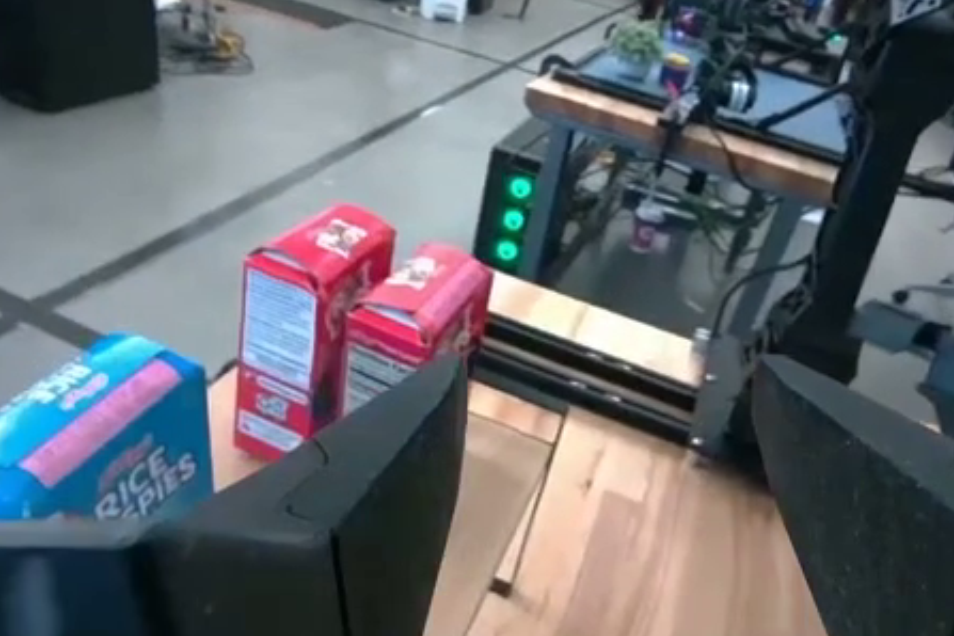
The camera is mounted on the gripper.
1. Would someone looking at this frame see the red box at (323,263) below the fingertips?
no
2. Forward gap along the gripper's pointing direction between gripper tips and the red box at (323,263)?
199 millimetres
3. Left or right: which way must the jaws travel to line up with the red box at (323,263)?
left
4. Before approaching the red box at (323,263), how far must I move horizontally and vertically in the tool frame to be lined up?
left by 117 millimetres, then down by 50 millimetres
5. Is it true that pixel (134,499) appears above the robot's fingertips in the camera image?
no
